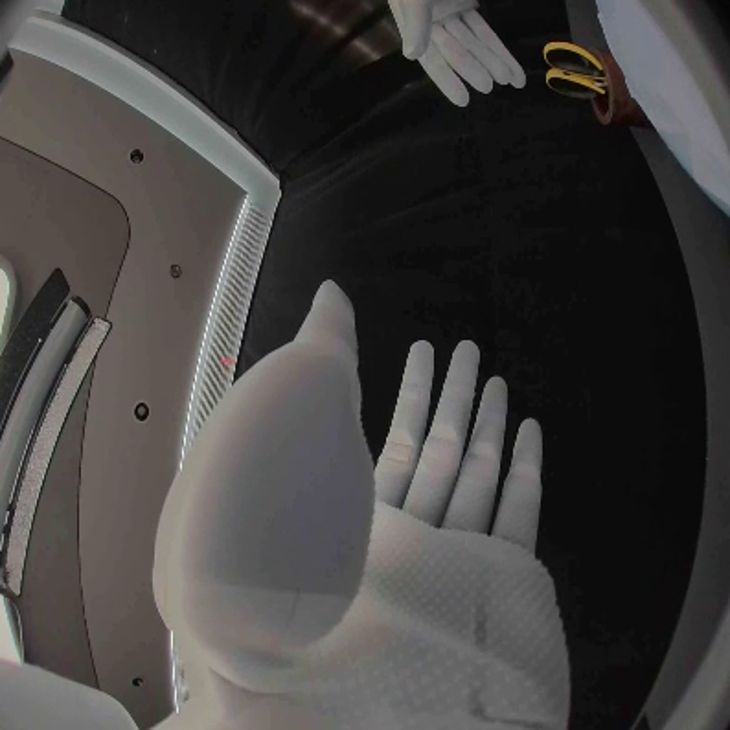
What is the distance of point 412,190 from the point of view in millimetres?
786

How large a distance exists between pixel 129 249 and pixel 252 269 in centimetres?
70.6

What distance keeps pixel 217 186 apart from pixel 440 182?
1111 millimetres

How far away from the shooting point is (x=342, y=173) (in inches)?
40.93

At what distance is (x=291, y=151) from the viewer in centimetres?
122.1

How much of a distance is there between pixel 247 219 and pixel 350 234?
760 mm

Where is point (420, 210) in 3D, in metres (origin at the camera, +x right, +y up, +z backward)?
(0.182, 0.402, -0.754)

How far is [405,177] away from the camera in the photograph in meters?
0.82

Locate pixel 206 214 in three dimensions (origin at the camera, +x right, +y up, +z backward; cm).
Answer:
(-80.5, 64.5, -105.9)

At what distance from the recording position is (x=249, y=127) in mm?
1043

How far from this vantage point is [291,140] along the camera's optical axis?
1156 mm

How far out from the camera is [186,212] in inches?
38.03

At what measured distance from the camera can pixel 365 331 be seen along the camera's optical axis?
2.605ft

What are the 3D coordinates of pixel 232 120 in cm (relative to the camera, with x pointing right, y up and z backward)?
(-67.2, 106.0, -98.2)

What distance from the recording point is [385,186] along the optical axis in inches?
34.15

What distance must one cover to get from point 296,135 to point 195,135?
0.53 meters

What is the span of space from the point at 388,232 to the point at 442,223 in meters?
0.19

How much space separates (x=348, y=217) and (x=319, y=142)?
0.57m
